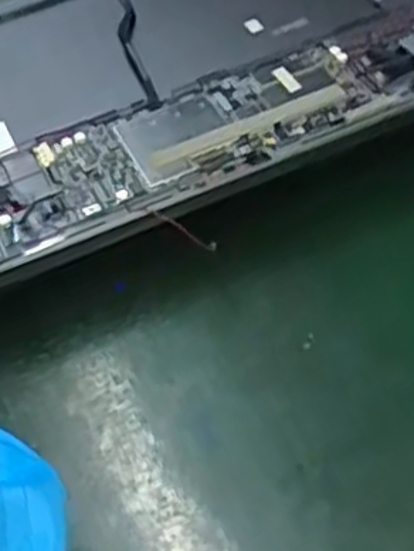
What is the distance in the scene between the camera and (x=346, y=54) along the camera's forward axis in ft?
1.119

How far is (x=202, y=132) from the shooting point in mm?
316

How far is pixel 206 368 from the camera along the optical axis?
0.273 metres

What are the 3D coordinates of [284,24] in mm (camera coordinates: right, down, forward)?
(33, -105, 367)

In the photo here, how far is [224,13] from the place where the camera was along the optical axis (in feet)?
1.237

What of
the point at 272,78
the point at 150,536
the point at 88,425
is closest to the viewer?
the point at 150,536

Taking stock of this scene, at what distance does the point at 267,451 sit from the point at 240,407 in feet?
0.059

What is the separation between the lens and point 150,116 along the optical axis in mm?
329

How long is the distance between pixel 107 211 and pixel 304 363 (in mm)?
87

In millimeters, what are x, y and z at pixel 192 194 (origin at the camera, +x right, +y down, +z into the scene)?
(-5, -28, 295)

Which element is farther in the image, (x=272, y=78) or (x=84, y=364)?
(x=272, y=78)

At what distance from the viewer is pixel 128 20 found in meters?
0.381

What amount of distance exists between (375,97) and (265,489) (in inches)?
6.15

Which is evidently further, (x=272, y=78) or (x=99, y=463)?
(x=272, y=78)

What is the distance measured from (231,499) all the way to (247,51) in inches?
7.60

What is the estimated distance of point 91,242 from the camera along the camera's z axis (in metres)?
0.287

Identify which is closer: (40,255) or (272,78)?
(40,255)

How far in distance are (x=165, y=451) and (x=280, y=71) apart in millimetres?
161

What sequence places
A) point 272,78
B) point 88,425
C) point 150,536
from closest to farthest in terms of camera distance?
1. point 150,536
2. point 88,425
3. point 272,78

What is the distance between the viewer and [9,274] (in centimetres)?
28.2

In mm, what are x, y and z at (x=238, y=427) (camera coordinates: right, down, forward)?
(10, 47, 257)

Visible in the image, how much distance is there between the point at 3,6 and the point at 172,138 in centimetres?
13.4

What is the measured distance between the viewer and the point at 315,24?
36.1cm
